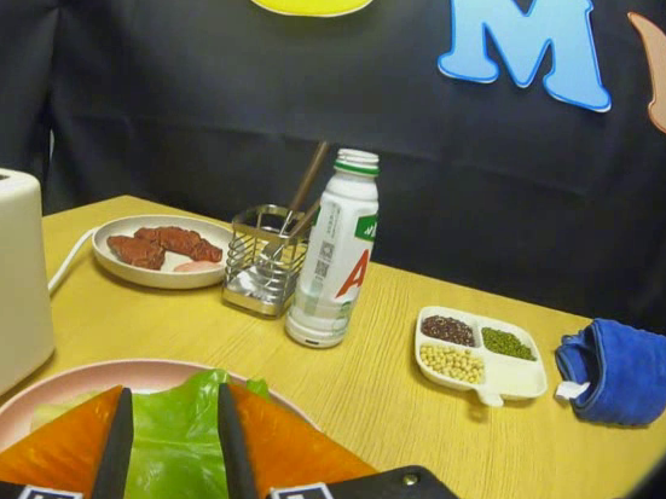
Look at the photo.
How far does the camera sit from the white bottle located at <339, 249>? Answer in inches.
13.9 inches

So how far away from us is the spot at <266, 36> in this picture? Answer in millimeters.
624 millimeters

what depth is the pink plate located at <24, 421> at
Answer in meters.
0.157 meters

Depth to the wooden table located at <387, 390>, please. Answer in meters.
0.332 meters

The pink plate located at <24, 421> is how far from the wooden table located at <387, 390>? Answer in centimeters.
28.3 centimeters

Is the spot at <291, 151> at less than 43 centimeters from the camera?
nope

